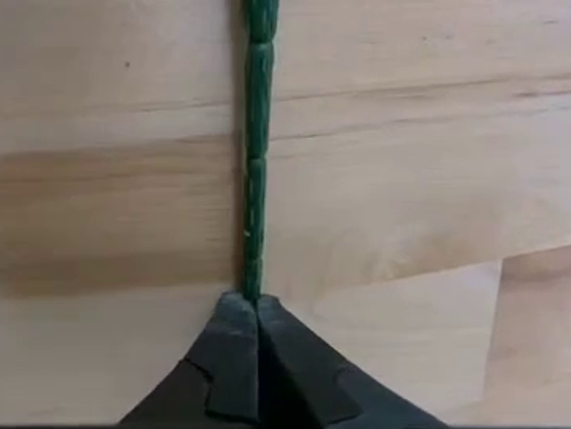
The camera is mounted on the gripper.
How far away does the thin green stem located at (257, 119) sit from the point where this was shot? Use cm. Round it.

10 cm.

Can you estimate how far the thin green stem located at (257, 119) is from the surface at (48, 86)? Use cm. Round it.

4 cm.

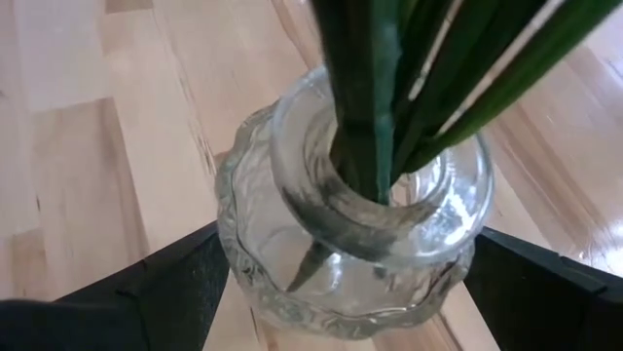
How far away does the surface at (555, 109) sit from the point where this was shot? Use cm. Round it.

25 cm.

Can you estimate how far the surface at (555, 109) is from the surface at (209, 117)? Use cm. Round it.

26 cm.

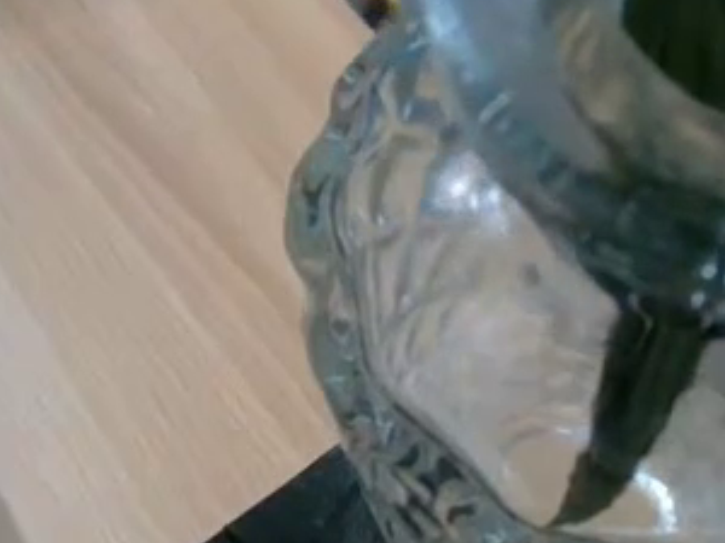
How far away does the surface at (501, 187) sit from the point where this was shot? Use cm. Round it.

6 cm.

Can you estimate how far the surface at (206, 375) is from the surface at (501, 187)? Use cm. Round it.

21 cm.

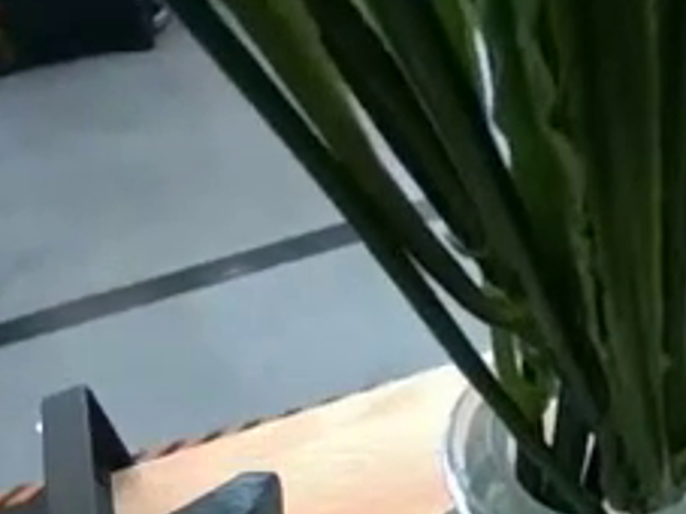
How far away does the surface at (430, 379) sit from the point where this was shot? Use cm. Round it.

27 cm.

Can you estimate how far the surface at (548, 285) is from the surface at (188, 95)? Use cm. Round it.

254 cm.

